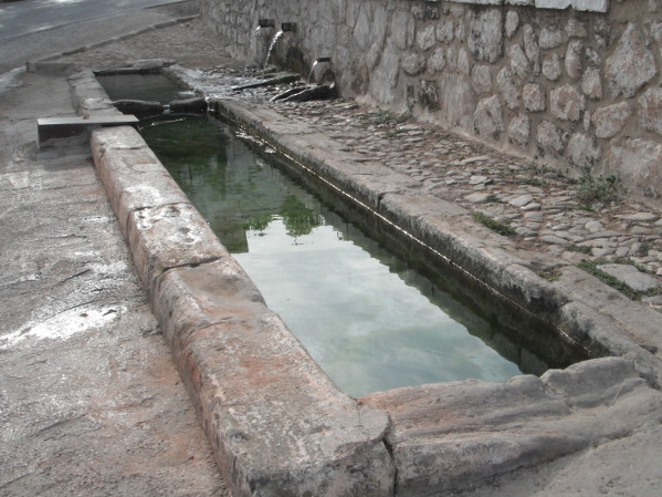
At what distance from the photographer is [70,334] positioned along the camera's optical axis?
120 inches

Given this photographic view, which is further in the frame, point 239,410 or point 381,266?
point 381,266

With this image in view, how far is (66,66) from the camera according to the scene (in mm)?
10492

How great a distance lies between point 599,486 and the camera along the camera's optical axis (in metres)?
2.09

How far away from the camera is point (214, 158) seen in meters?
6.60

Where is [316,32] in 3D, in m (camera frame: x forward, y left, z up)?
(8.64, 0.15, 2.31)

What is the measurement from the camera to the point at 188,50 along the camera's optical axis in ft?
41.3

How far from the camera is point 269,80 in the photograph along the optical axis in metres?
9.07

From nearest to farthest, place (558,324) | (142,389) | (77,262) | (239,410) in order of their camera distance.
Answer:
(239,410) < (142,389) < (558,324) < (77,262)

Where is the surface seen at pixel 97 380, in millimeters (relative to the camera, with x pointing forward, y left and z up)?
(2691, 762, -430)

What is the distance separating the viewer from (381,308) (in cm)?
372

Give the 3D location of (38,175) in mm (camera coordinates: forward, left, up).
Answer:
(5302, 1893, 473)

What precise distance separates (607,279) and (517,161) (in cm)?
196

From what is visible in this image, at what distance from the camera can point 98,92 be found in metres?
8.02

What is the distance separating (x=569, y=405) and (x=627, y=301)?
0.76 m

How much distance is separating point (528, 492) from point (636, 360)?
2.53 ft

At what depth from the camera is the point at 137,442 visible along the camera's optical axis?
232 centimetres

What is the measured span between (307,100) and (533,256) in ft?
15.6

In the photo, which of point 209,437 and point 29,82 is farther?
point 29,82

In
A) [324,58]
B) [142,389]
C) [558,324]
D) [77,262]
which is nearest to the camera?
[142,389]

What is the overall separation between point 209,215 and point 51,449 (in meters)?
2.99

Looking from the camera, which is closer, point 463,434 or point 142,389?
point 463,434

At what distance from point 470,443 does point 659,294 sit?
4.39ft
